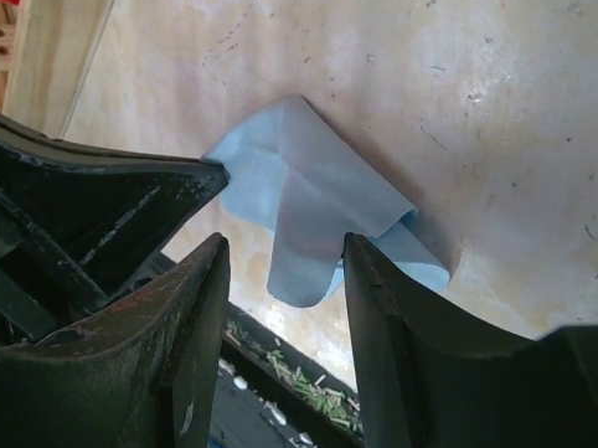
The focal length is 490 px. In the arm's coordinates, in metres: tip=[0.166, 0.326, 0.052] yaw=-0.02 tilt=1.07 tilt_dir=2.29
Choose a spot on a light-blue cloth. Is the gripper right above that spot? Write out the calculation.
Light-blue cloth: at (299, 184)
Where the gripper would land: (334, 231)
Error right in the picture ≈ -0.020 m
Error up in the picture ≈ 0.013 m
Picture right, in the arm's axes = (cos(yaw), sin(yaw)) = (cos(-0.02), sin(-0.02)) = (1.000, -0.020)
Picture up, in the arm's axes = (-sin(yaw), cos(yaw)) = (0.020, 1.000)
Move = error right * picture right + error up * picture up = -0.020 * (1.000, -0.020) + 0.013 * (0.020, 1.000) = (-0.020, 0.013) m
New position = tip + move = (0.166, 0.326) + (-0.020, 0.013) = (0.146, 0.339) m
Distance to move = sqrt((-0.020)^2 + 0.013^2) = 0.024 m
Lined up (within 0.02 m)? 0.024 >= 0.02, so no
